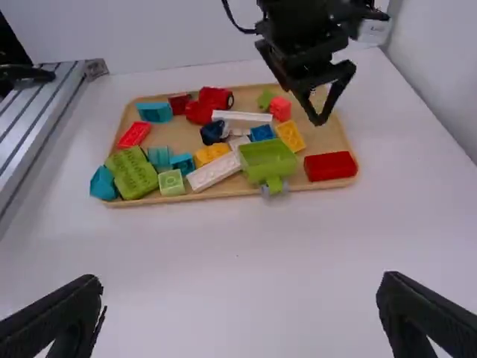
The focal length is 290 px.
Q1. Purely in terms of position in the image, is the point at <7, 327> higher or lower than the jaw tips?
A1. Lower

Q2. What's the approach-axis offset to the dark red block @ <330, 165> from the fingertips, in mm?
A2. 302 millimetres

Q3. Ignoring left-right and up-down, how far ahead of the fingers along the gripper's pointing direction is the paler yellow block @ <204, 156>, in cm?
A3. 34.0 centimetres

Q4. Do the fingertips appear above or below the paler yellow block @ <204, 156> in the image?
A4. Below

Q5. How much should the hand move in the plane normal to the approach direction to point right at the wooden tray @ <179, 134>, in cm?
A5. Left 10.5 centimetres / down 7.4 centimetres

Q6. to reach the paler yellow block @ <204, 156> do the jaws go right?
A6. No

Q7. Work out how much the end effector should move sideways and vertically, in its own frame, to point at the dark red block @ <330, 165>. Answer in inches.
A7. Right 4.8 inches / down 3.2 inches

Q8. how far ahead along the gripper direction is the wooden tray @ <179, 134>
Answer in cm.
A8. 42.0 centimetres

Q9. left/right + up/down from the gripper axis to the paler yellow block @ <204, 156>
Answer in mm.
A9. Left 54 millimetres / down 83 millimetres

